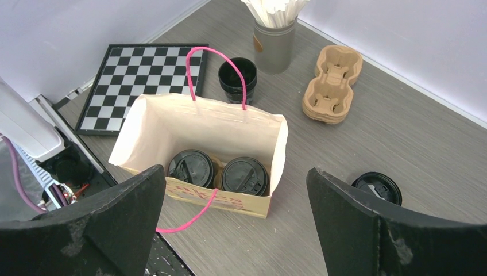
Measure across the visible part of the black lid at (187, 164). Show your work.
True size ≈ 8.1 cm
Edges: (172, 159), (213, 173)
Apparent size = √((213 - 172)² + (173 - 159)²) = 43 px
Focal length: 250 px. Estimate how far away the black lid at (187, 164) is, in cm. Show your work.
Distance = focal length × true size / apparent size = 250 × 8.1 / 43 = 47.1 cm
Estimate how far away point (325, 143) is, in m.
0.60
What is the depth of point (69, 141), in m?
0.52
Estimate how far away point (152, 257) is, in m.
0.52
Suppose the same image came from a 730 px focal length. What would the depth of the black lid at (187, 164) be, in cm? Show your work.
Distance = focal length × true size / apparent size = 730 × 8.1 / 43 = 137.5 cm
